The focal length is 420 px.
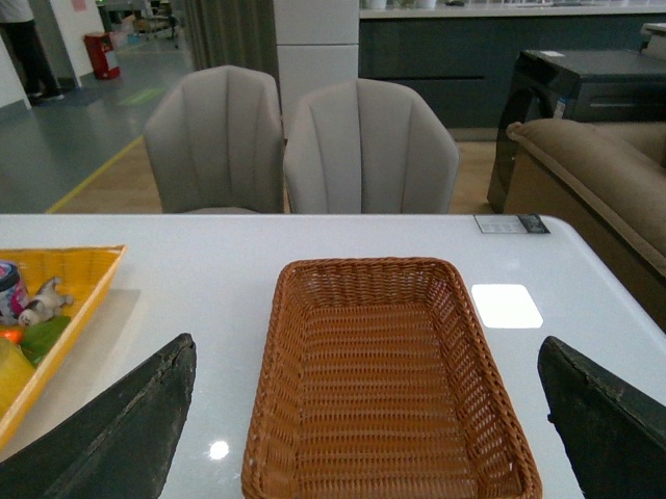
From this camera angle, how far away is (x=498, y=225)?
0.826m

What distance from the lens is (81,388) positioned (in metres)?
0.493

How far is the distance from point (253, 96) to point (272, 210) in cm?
36.4

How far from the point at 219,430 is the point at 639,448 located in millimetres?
441

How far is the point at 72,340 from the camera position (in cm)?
50.4

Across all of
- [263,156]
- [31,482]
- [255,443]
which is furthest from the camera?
[263,156]

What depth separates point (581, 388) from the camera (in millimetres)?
84

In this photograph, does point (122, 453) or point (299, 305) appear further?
point (299, 305)

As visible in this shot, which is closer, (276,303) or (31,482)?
(31,482)

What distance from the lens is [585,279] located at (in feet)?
2.241

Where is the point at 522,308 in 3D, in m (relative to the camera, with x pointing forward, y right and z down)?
(0.611, 0.281, 0.080)

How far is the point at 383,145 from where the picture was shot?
1.122 m

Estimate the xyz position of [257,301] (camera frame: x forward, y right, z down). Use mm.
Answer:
(622, -113, 72)

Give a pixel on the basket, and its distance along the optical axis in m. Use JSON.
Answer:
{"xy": [272, 375], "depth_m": 0.422}

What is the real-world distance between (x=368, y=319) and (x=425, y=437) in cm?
18.2

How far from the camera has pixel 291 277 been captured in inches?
22.23

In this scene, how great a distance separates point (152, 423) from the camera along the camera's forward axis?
0.079 meters

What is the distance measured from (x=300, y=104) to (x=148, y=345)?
0.750 metres
